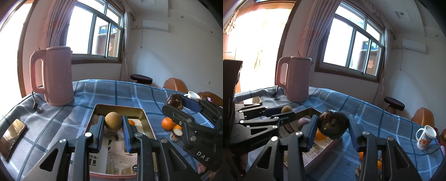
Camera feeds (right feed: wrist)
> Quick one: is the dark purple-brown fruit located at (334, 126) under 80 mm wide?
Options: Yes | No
Yes
